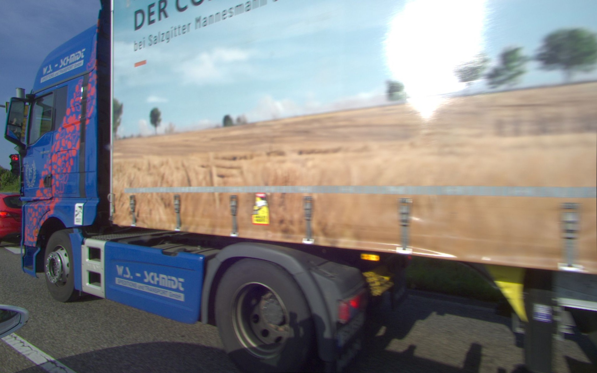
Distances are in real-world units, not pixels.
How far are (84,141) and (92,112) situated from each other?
0.37 m

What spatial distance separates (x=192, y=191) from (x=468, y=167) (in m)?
2.18

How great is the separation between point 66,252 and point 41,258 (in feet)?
3.24

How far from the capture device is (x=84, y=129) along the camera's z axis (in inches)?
150

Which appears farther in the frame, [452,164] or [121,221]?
[121,221]

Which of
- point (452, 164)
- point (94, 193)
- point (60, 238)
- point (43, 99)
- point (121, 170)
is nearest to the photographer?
point (452, 164)

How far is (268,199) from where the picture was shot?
2.74 m

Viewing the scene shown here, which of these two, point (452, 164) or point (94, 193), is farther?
point (94, 193)

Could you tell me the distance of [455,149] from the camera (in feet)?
6.77

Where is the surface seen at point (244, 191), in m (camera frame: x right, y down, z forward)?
(-0.42, 0.00, 2.37)

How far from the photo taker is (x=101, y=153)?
394 cm

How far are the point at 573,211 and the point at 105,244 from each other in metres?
4.28

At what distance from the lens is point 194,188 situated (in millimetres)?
2647

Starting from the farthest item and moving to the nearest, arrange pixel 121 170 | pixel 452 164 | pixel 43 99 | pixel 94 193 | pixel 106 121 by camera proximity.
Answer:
pixel 43 99 → pixel 106 121 → pixel 94 193 → pixel 121 170 → pixel 452 164

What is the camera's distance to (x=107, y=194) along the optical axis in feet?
13.5

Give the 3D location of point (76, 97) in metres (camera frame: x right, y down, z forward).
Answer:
(-2.94, -1.20, 4.04)

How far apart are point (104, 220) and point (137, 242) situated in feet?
2.63

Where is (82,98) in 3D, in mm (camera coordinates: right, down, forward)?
(-2900, -1209, 4099)

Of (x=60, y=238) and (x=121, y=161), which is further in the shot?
(x=60, y=238)

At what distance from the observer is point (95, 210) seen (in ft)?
12.2

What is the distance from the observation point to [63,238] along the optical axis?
168 inches

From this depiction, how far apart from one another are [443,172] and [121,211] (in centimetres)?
315

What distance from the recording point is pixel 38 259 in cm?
466
